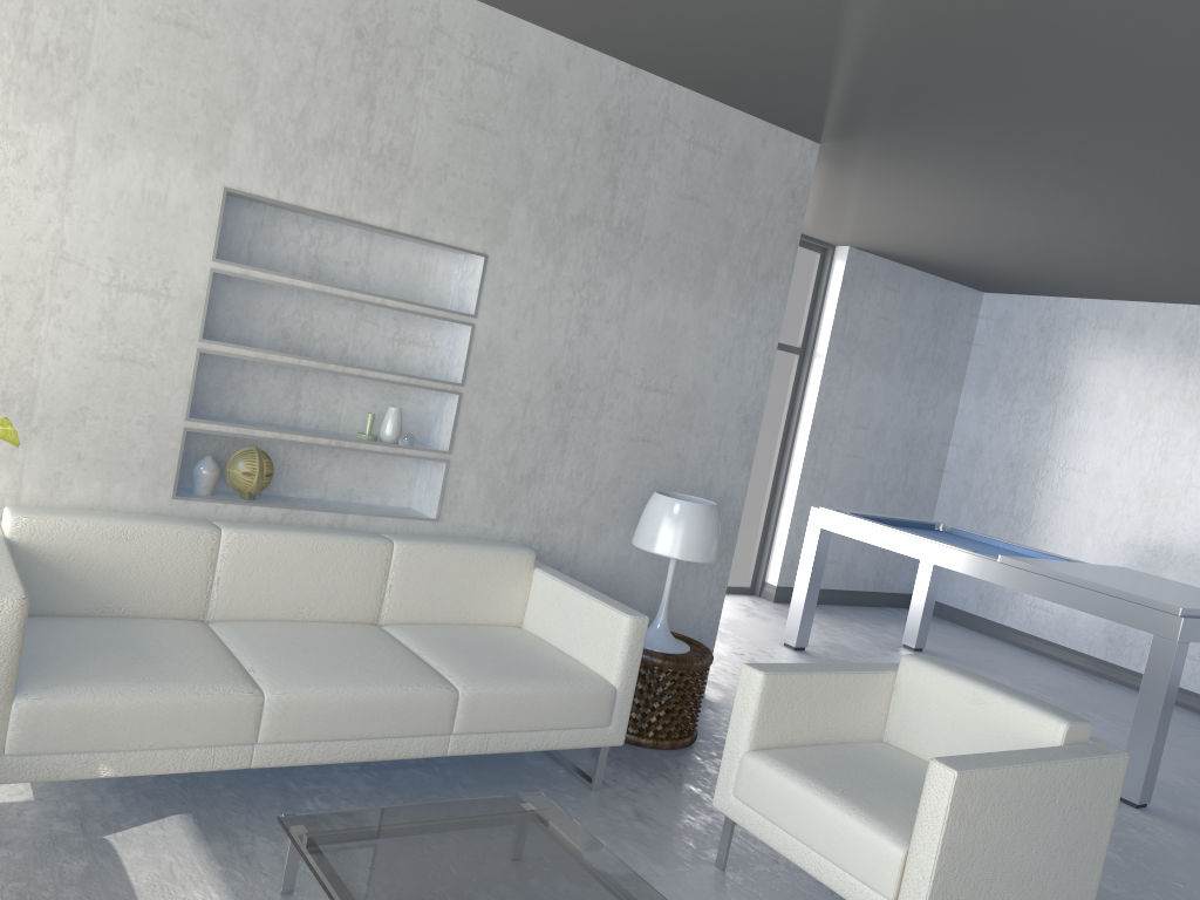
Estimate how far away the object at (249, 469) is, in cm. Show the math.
Edge pixels: (232, 488), (267, 454)
Actual size ~ 16.4 cm
Apparent size = sqrt((267 - 232)**2 + (488 - 454)**2) = 49 px
Focal length ~ 1040 px
Distance from the camera = focal length * actual size / apparent size = 1040 * 16.4 / 49 = 348.1 cm
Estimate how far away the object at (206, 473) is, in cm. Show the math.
Edge pixels: (206, 455), (206, 496)
Actual size ~ 13.5 cm
Apparent size = 496 - 455 = 41 px
Distance from the camera = focal length * actual size / apparent size = 1040 * 13.5 / 41 = 342.4 cm
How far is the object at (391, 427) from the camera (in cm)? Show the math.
Edge pixels: (397, 406), (387, 443)
Actual size ~ 13.9 cm
Apparent size = sqrt((397 - 387)**2 + (443 - 406)**2) = 38 px
Distance from the camera = focal length * actual size / apparent size = 1040 * 13.9 / 38 = 380.4 cm
